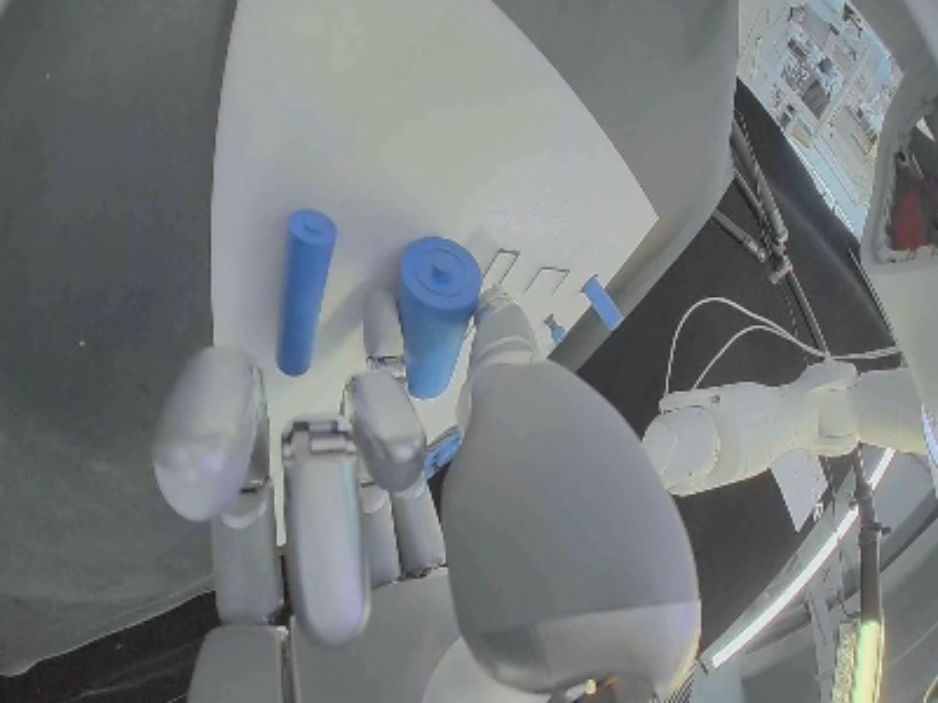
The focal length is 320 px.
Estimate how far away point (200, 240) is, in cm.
6.8
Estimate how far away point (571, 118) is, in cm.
11.2
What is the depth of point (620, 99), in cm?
12.0
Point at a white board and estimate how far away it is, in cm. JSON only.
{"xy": [444, 87], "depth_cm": 7.6}
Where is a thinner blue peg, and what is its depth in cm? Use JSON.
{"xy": [303, 287], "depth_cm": 8.3}
